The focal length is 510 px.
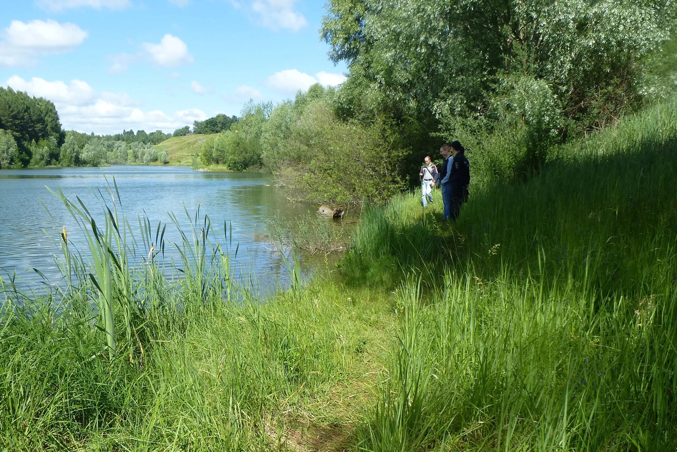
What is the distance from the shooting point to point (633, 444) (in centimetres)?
202

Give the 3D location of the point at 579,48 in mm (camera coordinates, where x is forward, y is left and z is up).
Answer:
(14922, -7099, 5231)

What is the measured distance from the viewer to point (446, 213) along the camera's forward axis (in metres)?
10.1

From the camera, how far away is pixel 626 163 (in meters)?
6.44

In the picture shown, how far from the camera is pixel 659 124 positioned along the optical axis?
352 inches

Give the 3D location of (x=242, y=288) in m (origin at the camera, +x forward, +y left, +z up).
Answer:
(5.52, 1.05, -0.68)

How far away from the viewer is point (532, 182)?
8094mm

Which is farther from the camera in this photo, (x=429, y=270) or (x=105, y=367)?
(x=429, y=270)

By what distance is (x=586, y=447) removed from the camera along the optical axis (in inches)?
75.1

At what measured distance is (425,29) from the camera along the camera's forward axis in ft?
54.4

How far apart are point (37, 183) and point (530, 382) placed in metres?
50.0

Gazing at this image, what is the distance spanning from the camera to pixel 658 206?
4258mm

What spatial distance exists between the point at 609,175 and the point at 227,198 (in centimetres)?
2704

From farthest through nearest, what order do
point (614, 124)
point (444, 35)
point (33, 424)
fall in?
point (444, 35) → point (614, 124) → point (33, 424)

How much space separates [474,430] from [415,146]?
2102cm

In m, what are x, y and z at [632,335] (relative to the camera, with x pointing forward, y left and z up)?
(2.46, -1.43, -0.53)

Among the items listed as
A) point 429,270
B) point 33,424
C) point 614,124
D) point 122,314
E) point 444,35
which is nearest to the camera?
point 33,424

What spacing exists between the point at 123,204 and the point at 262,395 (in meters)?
26.5

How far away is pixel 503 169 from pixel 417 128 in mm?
10662

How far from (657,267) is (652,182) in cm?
220

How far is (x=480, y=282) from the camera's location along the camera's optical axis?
3.43 metres

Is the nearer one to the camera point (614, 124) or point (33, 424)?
point (33, 424)
